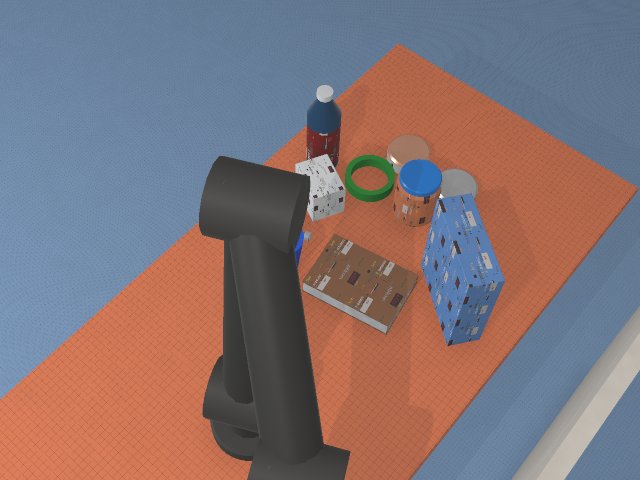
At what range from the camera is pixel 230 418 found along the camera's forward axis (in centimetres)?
122.2

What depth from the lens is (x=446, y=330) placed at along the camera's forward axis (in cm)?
142.9

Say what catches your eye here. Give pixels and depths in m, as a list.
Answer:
- bottle [323,126]: 1.517 m
- jar [417,192]: 1.477 m

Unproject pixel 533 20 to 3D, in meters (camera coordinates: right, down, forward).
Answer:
(0.756, -0.778, 2.910)

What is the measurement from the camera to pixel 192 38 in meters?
2.829

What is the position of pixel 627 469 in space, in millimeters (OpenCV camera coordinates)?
(775, 579, 2071)

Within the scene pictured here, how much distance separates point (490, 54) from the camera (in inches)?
110.97

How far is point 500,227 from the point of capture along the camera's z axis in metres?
1.576

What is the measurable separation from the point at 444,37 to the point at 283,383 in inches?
84.16

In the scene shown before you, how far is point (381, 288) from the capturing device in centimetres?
146.2

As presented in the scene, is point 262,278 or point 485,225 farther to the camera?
point 485,225

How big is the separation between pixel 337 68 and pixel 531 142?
120.6 cm

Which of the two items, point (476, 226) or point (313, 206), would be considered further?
point (313, 206)

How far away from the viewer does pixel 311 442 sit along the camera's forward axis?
97.8cm

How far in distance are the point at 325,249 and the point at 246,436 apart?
0.376 metres

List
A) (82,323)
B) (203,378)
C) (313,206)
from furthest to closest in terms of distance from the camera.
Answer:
(82,323)
(313,206)
(203,378)

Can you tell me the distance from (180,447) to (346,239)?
47.2cm

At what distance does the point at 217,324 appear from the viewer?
1.456m
